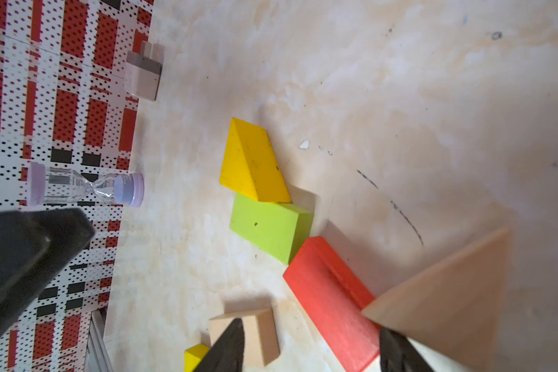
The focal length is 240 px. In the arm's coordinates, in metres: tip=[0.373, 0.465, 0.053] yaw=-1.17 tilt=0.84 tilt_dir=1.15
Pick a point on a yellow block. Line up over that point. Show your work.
Yellow block: at (250, 169)
Going straight down, the gripper lands at: (338, 318)
Offset right in the image ≈ -0.049 m
Offset up in the image ≈ 0.072 m
Image right, in the arm's axes = (cos(yaw), sin(yaw)) = (cos(-1.17), sin(-1.17)) = (0.390, -0.921)
Image up, in the arm's axes = (-sin(yaw), cos(yaw)) = (0.921, 0.390)
Move = offset right * image right + offset up * image up = -0.049 * (0.390, -0.921) + 0.072 * (0.921, 0.390) = (0.047, 0.073) m
Target = tip + move = (0.373, 0.465) + (0.047, 0.073) = (0.420, 0.538) m
Distance to move = sqrt(0.047^2 + 0.073^2) = 0.087 m
Lined up before the move (within 0.02 m)? 0.087 >= 0.02, so no
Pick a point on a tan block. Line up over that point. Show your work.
Tan block: at (261, 346)
Going straight down, the gripper lands at: (338, 318)
Offset right in the image ≈ -0.057 m
Offset up in the image ≈ -0.029 m
Image right, in the arm's axes = (cos(yaw), sin(yaw)) = (cos(-1.17), sin(-1.17)) = (0.390, -0.921)
Image up, in the arm's axes = (-sin(yaw), cos(yaw)) = (0.921, 0.390)
Move = offset right * image right + offset up * image up = -0.057 * (0.390, -0.921) + (-0.029) * (0.921, 0.390) = (-0.049, 0.041) m
Target = tip + move = (0.373, 0.465) + (-0.049, 0.041) = (0.324, 0.506) m
Distance to move = sqrt((-0.049)^2 + 0.041^2) = 0.064 m
Lined up before the move (within 0.02 m)? 0.064 >= 0.02, so no
